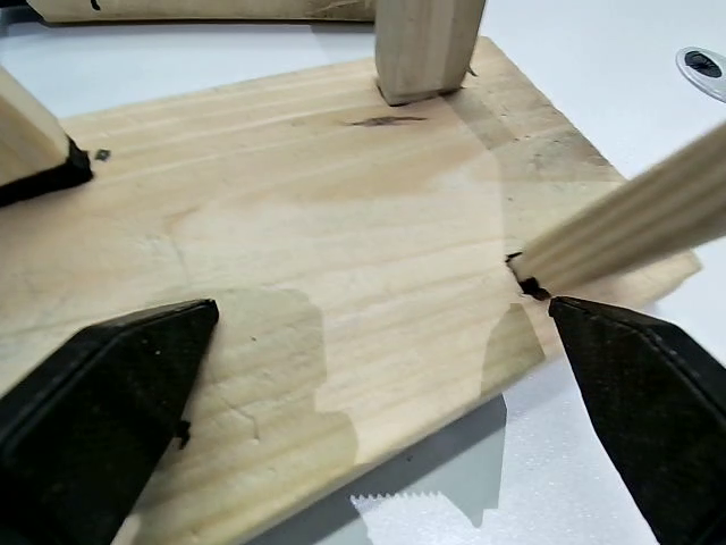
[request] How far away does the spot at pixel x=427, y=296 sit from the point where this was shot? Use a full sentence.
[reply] The depth at the spot at pixel x=427, y=296 is 3.9 inches.
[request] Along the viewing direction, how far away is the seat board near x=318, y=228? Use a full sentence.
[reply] The seat board near x=318, y=228 is at a depth of 4.3 inches.
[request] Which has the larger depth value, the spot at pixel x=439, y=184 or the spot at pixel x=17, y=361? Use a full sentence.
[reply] From the camera's viewpoint, the farther of the spot at pixel x=439, y=184 and the spot at pixel x=17, y=361 is the spot at pixel x=439, y=184.
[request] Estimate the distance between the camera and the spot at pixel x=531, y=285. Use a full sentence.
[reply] Along the camera's viewing axis, the spot at pixel x=531, y=285 is 4.5 inches out.
